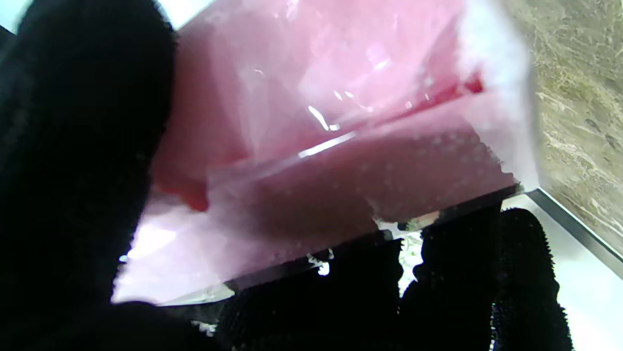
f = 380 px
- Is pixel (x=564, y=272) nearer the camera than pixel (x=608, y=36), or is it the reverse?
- Pixel (x=608, y=36)
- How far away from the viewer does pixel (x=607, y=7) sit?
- 17.8cm
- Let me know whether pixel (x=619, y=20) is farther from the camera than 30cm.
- No
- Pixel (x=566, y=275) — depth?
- 49.0cm
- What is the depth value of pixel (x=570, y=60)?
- 23.2cm
